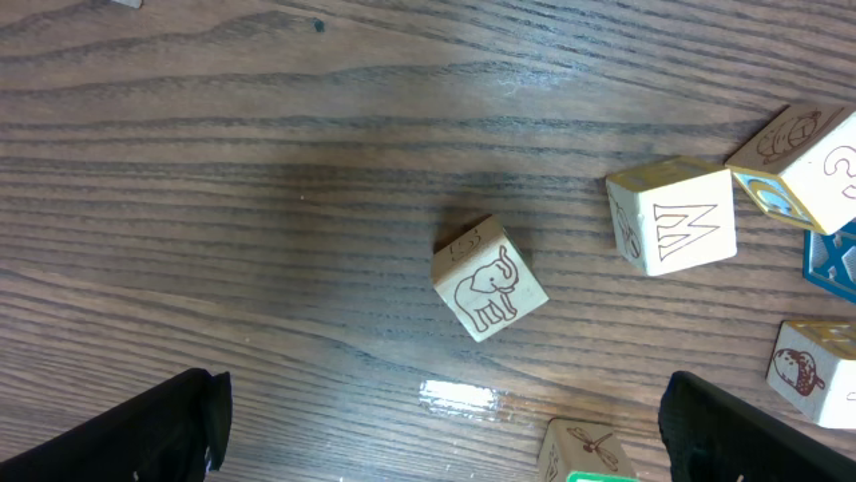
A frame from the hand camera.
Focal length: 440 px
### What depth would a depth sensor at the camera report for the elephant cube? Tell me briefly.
14.8 centimeters.

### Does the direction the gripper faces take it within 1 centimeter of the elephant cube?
nope

